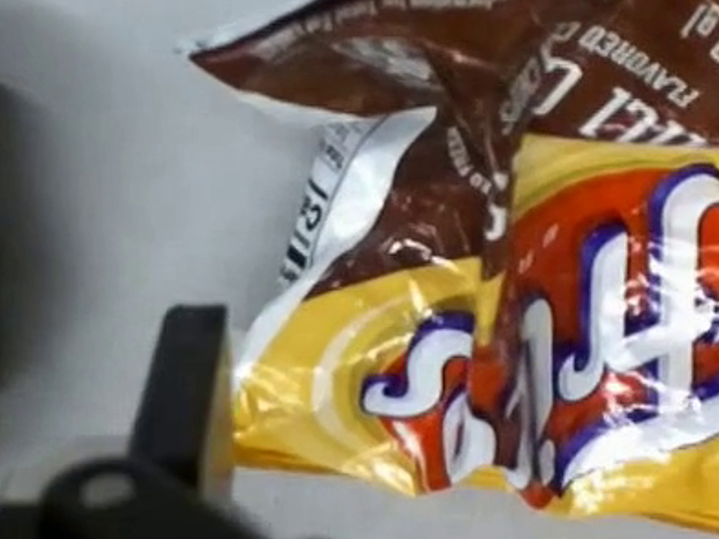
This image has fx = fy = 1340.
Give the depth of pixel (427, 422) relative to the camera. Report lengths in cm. The depth is 23.1 cm.
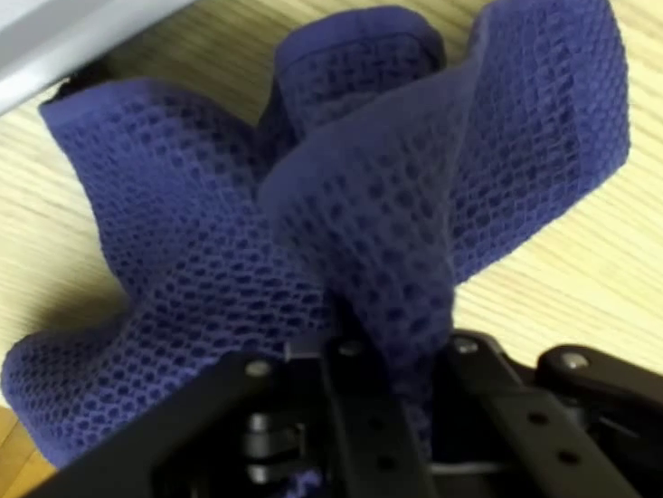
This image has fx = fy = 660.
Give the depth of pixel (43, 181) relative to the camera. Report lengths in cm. The depth is 23.0 cm.
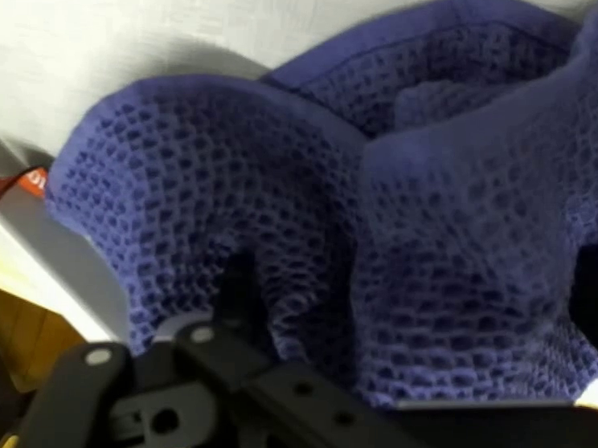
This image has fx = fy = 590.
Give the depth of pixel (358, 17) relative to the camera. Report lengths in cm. The depth is 15.4 cm.
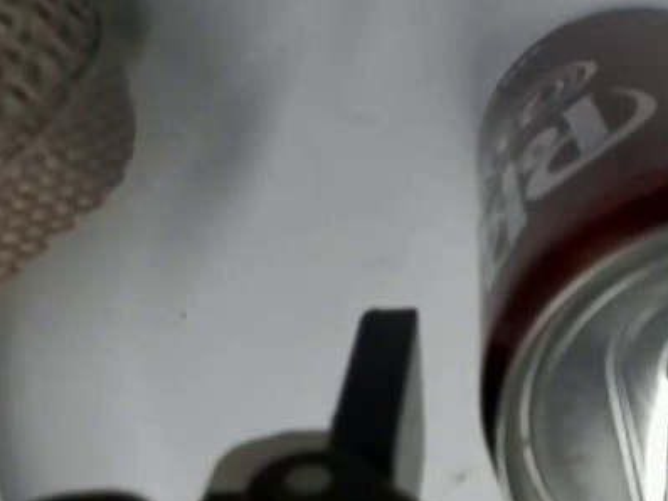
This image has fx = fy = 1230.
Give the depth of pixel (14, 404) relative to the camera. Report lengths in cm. The depth is 25.5 cm.
